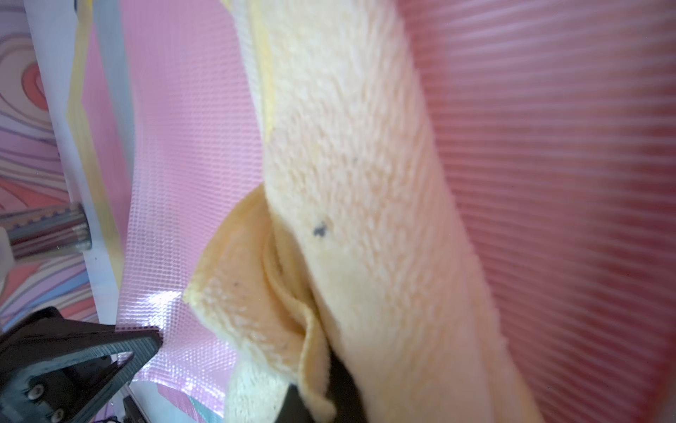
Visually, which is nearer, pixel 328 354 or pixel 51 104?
pixel 328 354

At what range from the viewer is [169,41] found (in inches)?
4.29

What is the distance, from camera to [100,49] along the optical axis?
210mm

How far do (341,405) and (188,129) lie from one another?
121mm

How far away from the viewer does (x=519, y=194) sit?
5.6cm

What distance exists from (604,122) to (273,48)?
0.239 feet

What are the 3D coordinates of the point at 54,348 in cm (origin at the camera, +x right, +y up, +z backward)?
(-17.5, -8.1, -14.9)

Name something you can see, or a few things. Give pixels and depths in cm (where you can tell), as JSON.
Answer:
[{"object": "bag", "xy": [548, 146], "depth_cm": 5.1}, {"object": "cloth", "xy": [351, 182]}]

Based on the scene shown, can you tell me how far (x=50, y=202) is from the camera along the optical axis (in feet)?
1.541

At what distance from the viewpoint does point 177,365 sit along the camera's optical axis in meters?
0.174

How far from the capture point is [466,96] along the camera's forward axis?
0.183 feet

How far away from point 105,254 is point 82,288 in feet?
0.864

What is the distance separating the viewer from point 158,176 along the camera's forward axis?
14.0 centimetres

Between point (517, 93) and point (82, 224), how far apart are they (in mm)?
573

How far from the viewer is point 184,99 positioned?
0.364ft

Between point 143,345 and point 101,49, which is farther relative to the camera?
point 101,49

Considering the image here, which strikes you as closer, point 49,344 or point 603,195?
point 603,195

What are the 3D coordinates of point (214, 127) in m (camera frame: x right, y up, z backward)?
(-0.049, 0.033, -0.100)
